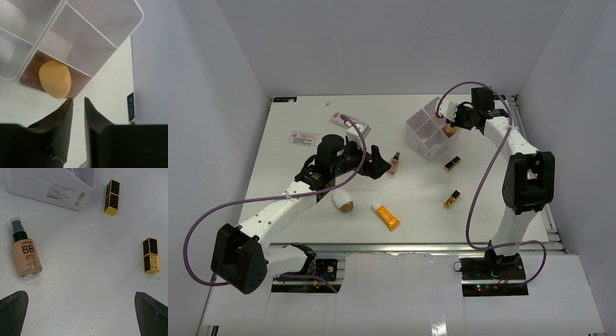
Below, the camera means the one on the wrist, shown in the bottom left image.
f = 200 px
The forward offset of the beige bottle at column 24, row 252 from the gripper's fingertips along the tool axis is 13.5 cm.
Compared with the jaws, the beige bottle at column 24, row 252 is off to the left.
